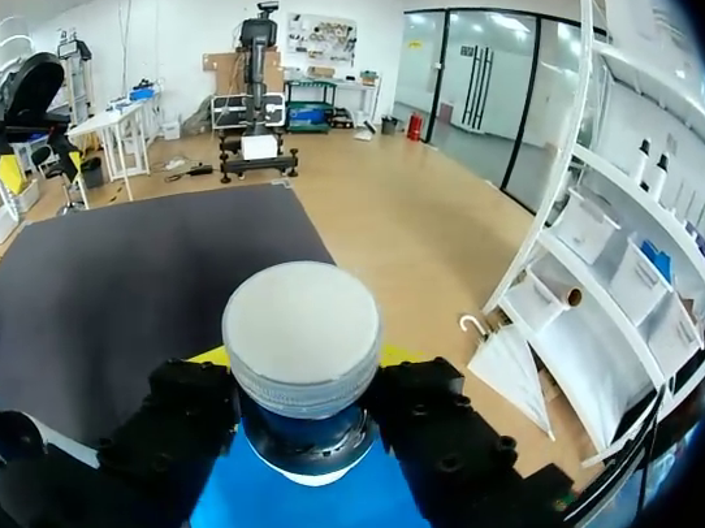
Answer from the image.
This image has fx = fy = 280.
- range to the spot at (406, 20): 3.2 m.
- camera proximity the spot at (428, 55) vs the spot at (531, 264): The spot at (531, 264).
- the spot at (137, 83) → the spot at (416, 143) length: 4.1 m.
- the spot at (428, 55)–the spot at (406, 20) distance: 0.9 m.
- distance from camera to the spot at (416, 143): 3.7 m.
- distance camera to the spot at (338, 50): 3.3 m.
